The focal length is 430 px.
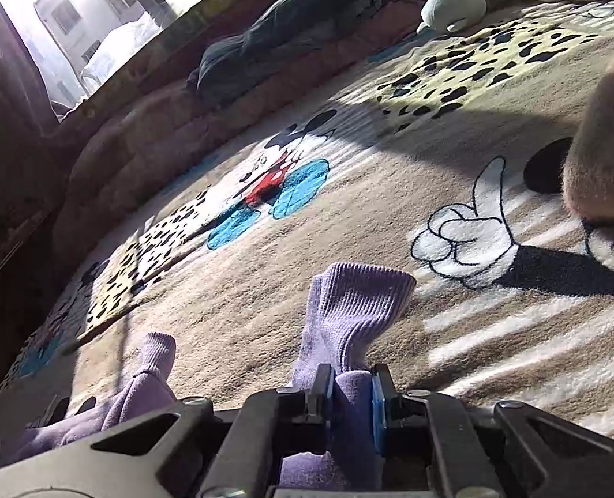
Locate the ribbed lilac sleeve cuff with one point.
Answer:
[356,303]

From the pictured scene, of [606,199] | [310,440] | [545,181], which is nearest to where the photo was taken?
[310,440]

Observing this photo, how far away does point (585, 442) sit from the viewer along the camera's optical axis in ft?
0.202

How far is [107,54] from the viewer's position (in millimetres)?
1465

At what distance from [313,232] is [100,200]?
1094 mm

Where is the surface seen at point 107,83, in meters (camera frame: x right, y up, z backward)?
(-0.765, 0.630, -1.425)

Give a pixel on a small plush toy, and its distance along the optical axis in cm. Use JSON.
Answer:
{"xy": [455, 6], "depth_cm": 63.9}

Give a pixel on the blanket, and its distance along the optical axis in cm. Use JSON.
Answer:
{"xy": [530, 355], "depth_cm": 16.7}

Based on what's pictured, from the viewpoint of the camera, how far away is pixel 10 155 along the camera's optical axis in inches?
64.22

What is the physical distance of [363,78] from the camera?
0.747 m

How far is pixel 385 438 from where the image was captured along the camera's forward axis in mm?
89

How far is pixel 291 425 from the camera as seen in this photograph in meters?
0.092

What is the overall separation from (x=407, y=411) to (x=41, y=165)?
6.689 feet

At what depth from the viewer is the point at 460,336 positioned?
0.660 feet

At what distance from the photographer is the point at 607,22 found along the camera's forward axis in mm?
363

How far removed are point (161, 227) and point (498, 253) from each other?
0.692 m

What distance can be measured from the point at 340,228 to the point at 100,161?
1.163 metres

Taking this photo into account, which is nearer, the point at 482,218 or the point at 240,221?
the point at 482,218

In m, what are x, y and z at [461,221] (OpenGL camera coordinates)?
(0.101, 0.019, -0.269)

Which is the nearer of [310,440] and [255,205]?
[310,440]
